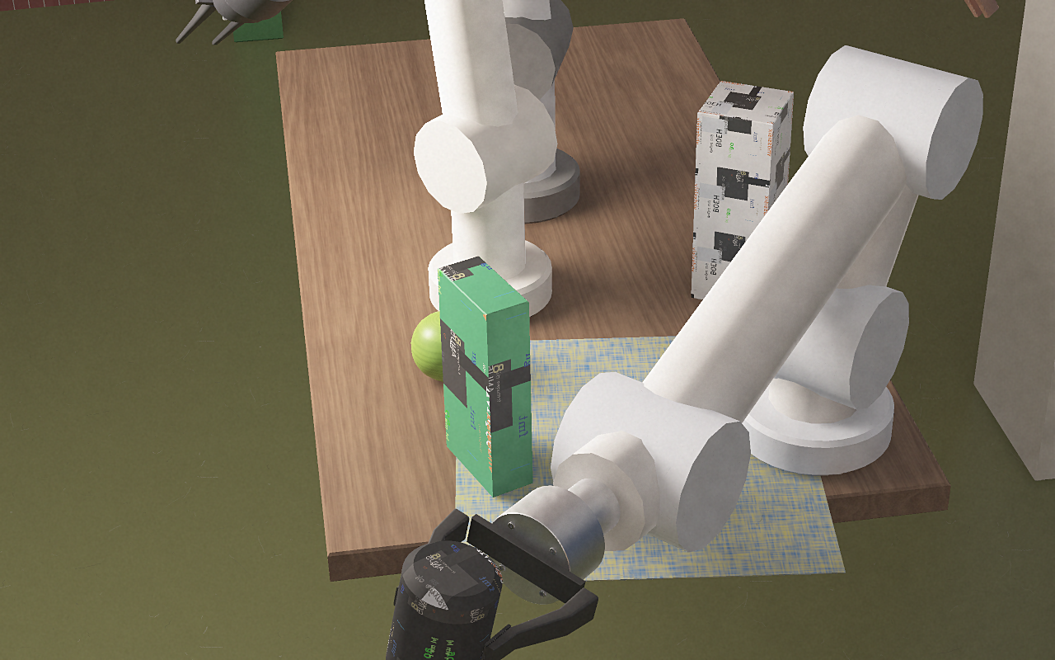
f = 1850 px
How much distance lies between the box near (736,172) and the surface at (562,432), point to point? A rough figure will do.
Approximately 0.4 m
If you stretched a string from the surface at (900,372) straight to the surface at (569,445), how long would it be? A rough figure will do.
Approximately 1.9 m
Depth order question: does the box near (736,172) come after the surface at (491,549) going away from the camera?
Yes
